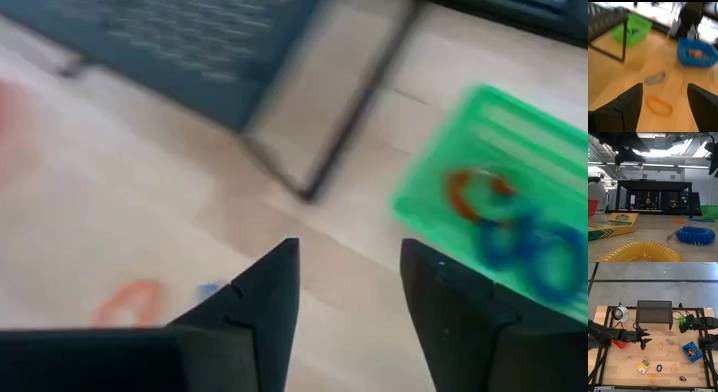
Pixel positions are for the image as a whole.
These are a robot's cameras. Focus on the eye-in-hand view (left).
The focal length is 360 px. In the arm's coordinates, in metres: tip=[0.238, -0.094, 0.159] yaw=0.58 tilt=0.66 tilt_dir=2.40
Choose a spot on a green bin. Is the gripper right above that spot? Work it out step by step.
Green bin: at (568, 212)
Going straight down, the gripper lands at: (379, 279)
Error right in the image ≈ 0.143 m
Error up in the image ≈ 0.049 m
Image right, in the arm's axes = (cos(yaw), sin(yaw)) = (cos(0.58), sin(0.58)) = (0.836, 0.548)
Image up, in the arm's axes = (-sin(yaw), cos(yaw)) = (-0.548, 0.836)
Move = error right × image right + error up × image up = 0.143 × (0.836, 0.548) + 0.049 × (-0.548, 0.836) = (0.093, 0.119) m
Goal = tip + move = (0.238, -0.094) + (0.093, 0.119) = (0.331, 0.025) m
Length of the move = √(0.093² + 0.119²) = 0.151 m
Lined up (within 0.02 m)? 0.151 ≥ 0.02, so no
